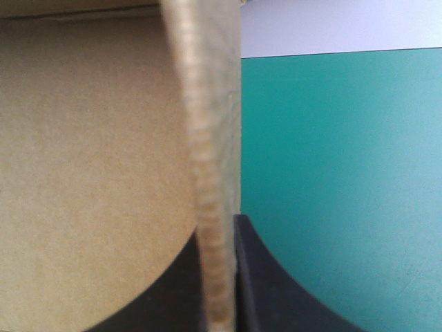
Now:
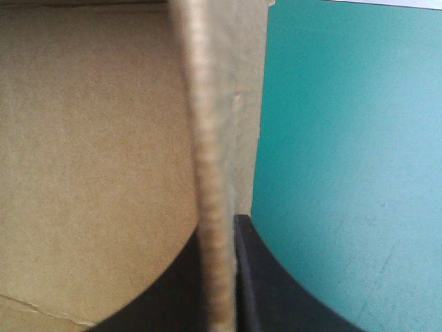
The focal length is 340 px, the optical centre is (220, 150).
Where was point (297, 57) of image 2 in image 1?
[263, 103]
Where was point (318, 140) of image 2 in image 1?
[280, 162]
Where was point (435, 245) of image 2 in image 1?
[363, 225]
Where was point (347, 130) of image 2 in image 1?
[300, 152]
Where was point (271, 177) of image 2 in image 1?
[249, 195]
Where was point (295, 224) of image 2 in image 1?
[267, 226]
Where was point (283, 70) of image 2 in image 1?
[254, 115]
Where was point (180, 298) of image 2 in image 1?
on the gripper
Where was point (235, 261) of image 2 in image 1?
on the gripper
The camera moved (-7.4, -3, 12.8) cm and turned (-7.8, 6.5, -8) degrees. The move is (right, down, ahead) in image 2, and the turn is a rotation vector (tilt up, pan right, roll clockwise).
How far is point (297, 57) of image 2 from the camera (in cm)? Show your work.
Match in image 1: (263, 103)
Lens distortion: small
Corrected for the turn = (263, 103) rotated by (7.8, -6.5, 8) degrees = (234, 59)
Parallax in x = 234 − 297 = -63 px
Pixels from centre = 234 − 220 = 14 px
Depth = (focal length × move right − pixels from centre × move ahead) / parallax = (340 × (-7.4) − 14 × 12.8) / (-63) = (-2516 − 179.2) / (-63) = -2695.2 / (-63) = 42.8 cm
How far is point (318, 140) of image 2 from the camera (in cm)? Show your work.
Match in image 1: (280, 162)
Lens distortion: small
Corrected for the turn = (280, 162) rotated by (7.8, -6.5, 8) degrees = (242, 121)
Parallax in x = 242 − 318 = -76 px
Pixels from centre = 242 − 220 = 22 px
Depth = (focal length × move right − pixels from centre × move ahead) / parallax = (340 × (-7.4) − 22 × 12.8) / (-76) = (-2516 − 281.6) / (-76) = -2797.6 / (-76) = 36.8 cm
